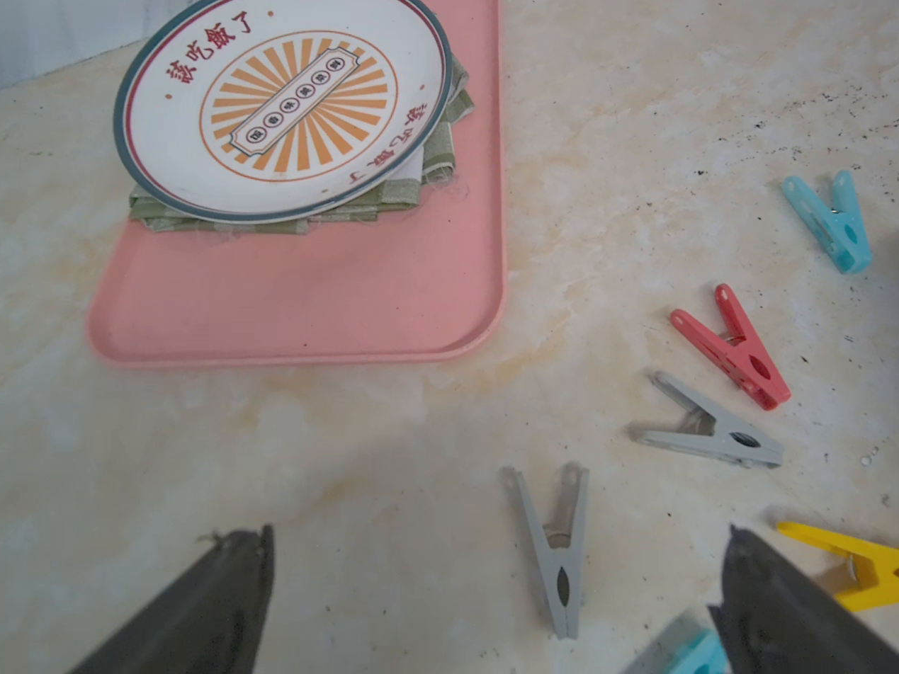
The pink tray near (295, 294) is on the left or the right of the end effector? Answer in a sentence.
With respect to the fingers, the pink tray near (295, 294) is located on the left.
Depth to the pink tray near (295, 294), please. Measure in millimetres. No need to be exact. Answer in a sentence.
The pink tray near (295, 294) has a depth from the camera of 252 mm.
Left/right offset of the grey clothespin near (554, 551) with respect to the end effector, in millimetres? No need to be exact. Answer in a sentence.
The arm's lateral step to align the jaws with the grey clothespin near (554, 551) is 30 mm to the right.
remaining TCP advance to the grey clothespin near (554, 551), in millimetres? No need to be exact. Answer in a sentence.
The remaining forward travel before the fingers are even with the grey clothespin near (554, 551) is 54 mm.
In the camera on the hand, the grey clothespin near (554, 551) is how much up or down from the gripper center line, in millimetres? No need to be exact. Answer in a sentence.
The up/down offset of the grey clothespin near (554, 551) from the tool axis, in the gripper frame, is 82 mm down.
